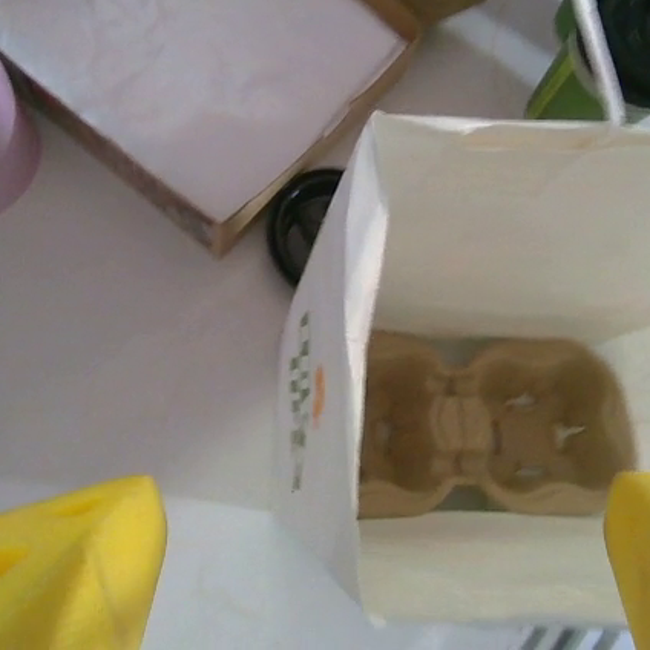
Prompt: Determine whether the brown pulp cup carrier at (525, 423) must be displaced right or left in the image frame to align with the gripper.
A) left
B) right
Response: A

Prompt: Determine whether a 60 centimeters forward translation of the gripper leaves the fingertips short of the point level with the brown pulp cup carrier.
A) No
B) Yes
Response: A

